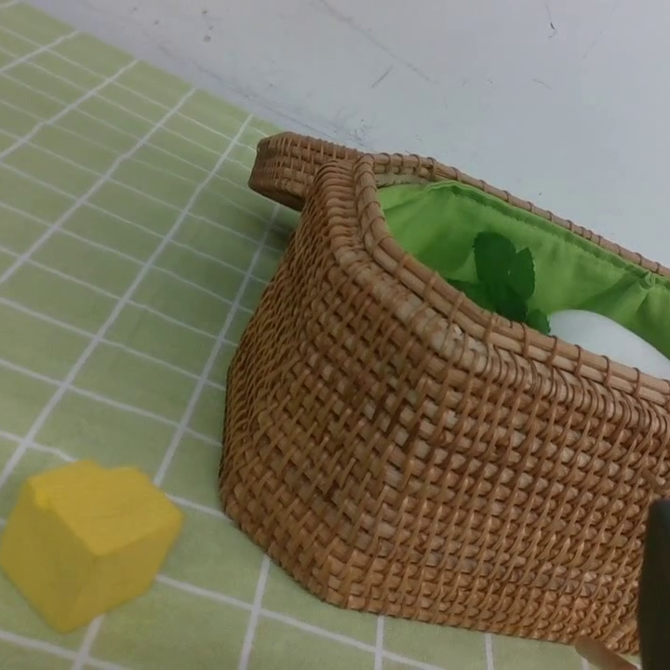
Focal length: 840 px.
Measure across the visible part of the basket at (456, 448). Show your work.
Real span ≈ 20.0 cm
Edges: (517, 636), (590, 231)
Span in the image = √((590 − 517)² + (636 − 231)²) = 412 px
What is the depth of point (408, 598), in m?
0.32
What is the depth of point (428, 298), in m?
0.28
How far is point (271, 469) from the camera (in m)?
0.31
